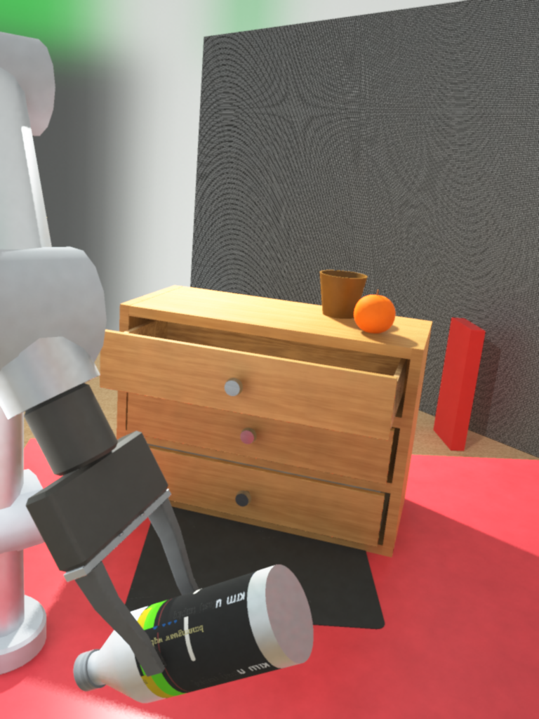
### Measure pixel column 133, row 669 to the cup at column 341, row 292, straight line. Report lengths in cm.
81 cm.

### Say the depth of pixel column 513, row 135. Report lengths in cm.
382 cm.

### Does the bottle at column 209, row 638 or the cup at column 341, row 292 sit farther from the camera?
The cup.

